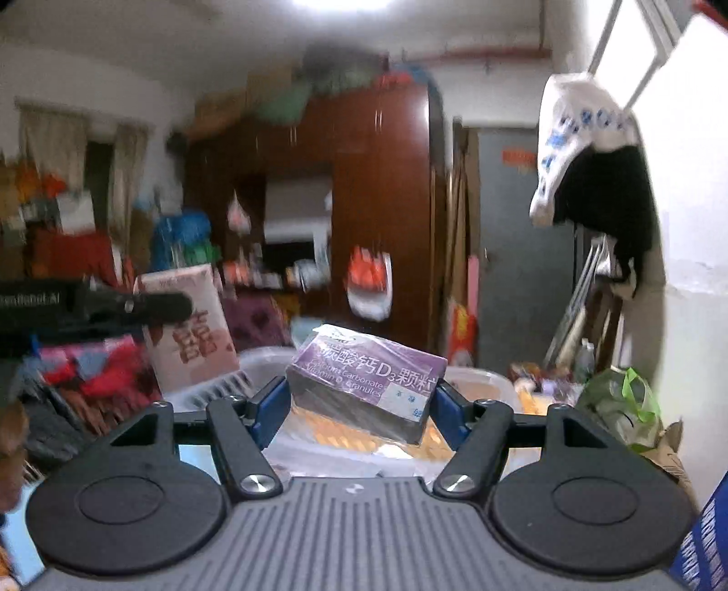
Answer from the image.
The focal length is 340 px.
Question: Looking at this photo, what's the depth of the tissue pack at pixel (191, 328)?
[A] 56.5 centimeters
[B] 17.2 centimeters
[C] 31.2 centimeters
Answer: [B]

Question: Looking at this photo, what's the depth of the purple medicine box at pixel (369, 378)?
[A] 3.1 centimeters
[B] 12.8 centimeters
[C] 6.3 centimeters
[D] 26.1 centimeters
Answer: [B]

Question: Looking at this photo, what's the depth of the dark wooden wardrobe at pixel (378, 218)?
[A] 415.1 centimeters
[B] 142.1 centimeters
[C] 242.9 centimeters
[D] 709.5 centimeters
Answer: [C]

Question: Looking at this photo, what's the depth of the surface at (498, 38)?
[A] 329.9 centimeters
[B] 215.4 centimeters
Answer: [B]

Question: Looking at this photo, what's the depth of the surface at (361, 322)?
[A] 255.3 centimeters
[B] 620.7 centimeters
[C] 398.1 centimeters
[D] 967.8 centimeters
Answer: [A]

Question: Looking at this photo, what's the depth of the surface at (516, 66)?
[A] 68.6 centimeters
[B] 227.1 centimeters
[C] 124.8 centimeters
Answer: [B]

